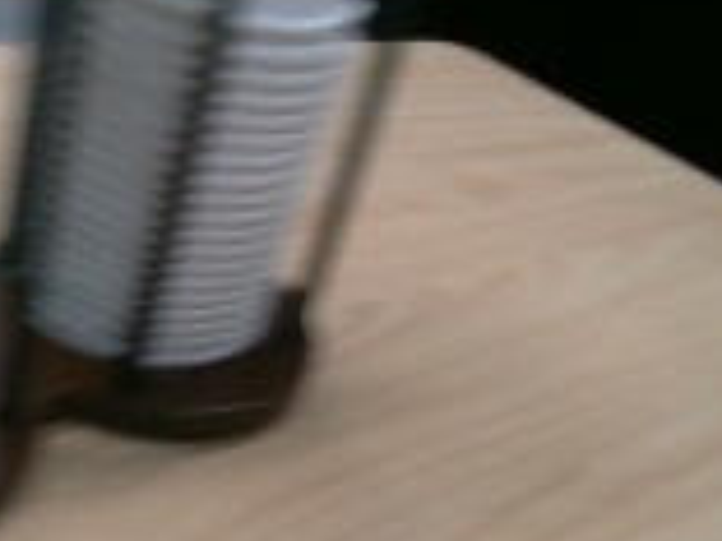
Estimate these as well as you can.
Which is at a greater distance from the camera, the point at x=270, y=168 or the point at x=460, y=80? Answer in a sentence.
It's the point at x=460, y=80.

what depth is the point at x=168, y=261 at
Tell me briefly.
Estimated at 246 mm.

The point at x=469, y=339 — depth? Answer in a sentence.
The point at x=469, y=339 sits about 371 mm away.

